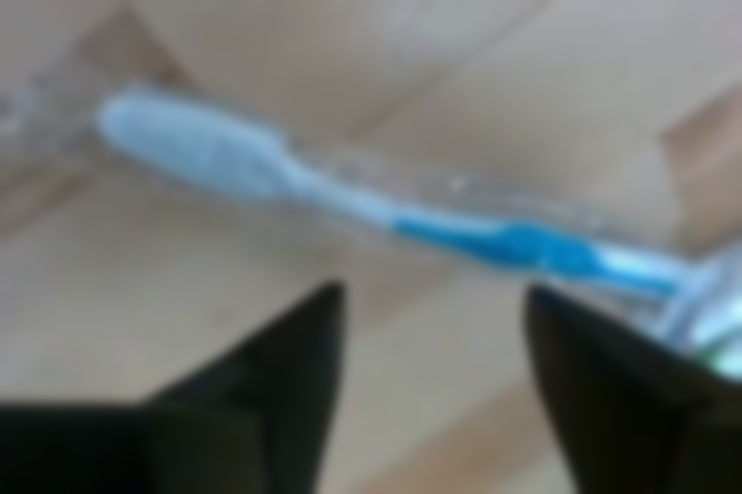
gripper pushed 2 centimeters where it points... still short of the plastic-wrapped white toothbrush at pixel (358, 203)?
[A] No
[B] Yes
A
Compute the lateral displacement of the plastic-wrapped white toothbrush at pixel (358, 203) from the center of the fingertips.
1.8 centimeters left
